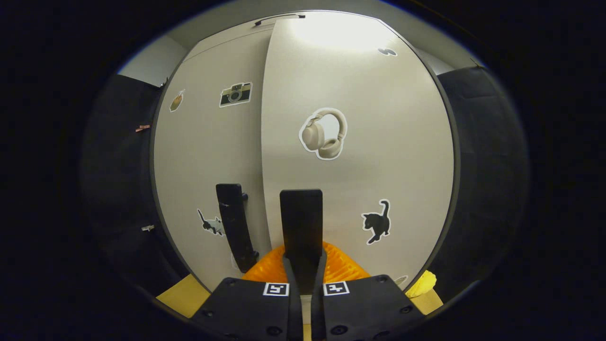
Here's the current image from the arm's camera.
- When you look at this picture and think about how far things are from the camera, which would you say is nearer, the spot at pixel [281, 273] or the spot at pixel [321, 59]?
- It's the spot at pixel [281, 273].
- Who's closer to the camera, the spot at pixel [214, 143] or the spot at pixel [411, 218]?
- The spot at pixel [411, 218].
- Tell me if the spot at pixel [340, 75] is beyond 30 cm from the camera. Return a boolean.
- false
